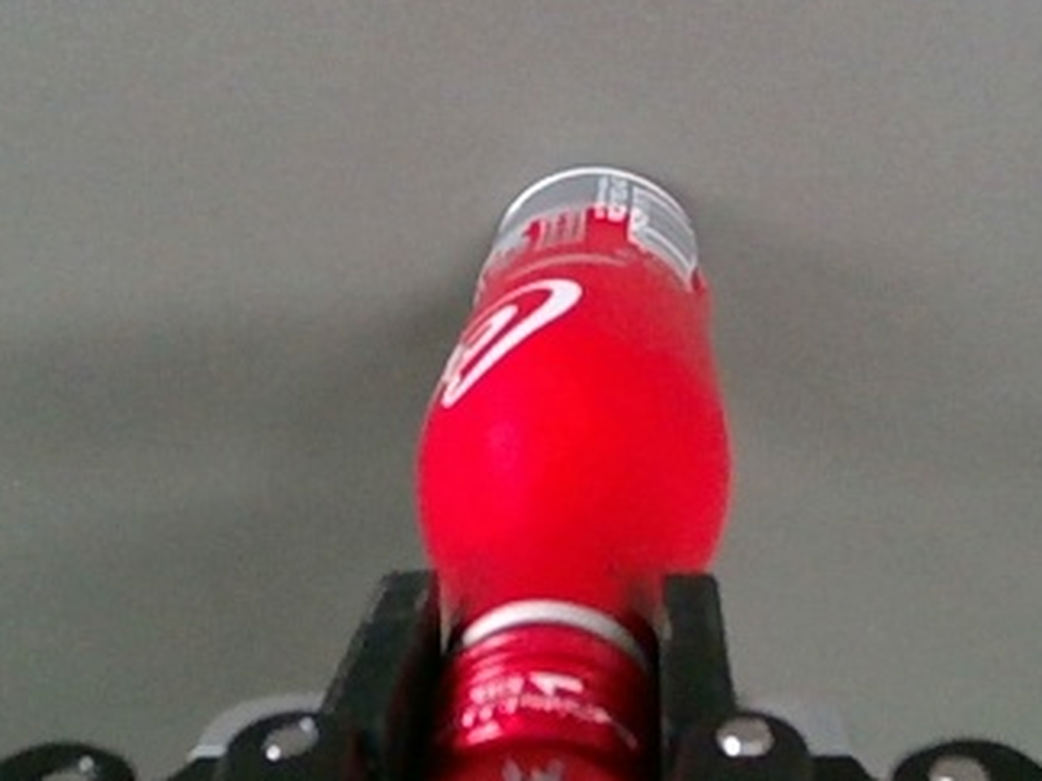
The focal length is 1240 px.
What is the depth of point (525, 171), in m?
0.298
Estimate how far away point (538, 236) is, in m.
0.238
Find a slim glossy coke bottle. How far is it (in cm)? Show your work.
Pixel: (577, 454)
Endpoints: (426, 544), (712, 544)
Size in the image = 712 - 426 = 286 px
True size ≈ 3.8 cm
Depth = focal length * true size / size in the image = 1240 * 3.8 / 286 = 16.5 cm
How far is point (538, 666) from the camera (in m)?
0.128
